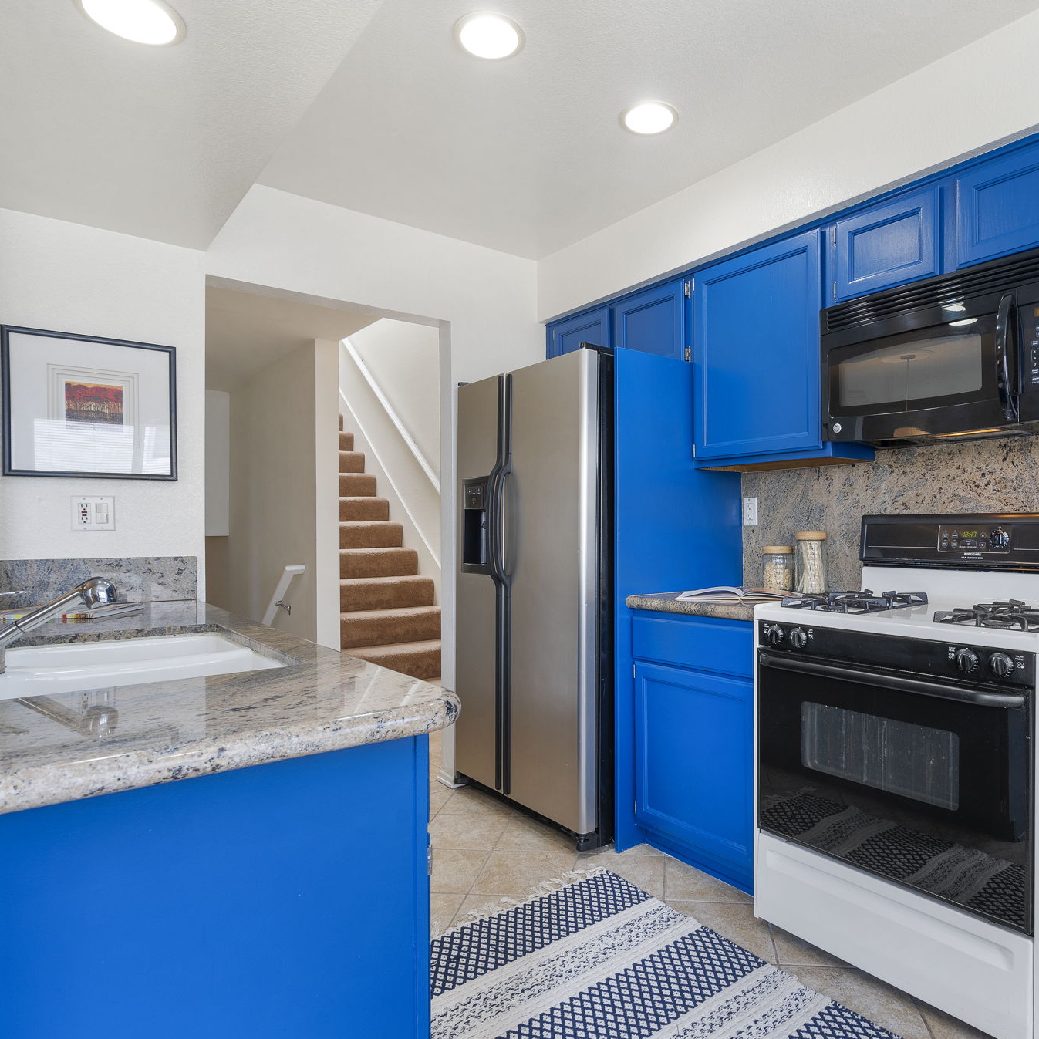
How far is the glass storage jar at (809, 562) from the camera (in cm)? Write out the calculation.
Opposite edges: (810, 530), (812, 594)
Actual span ≈ 22.7 cm
Span in pixels = √((812 − 810)² + (594 − 530)²) = 64 px
Focal length ≈ 770 px
Depth = focal length × actual span / span in pixels = 770 × 22.7 / 64 = 273.1 cm
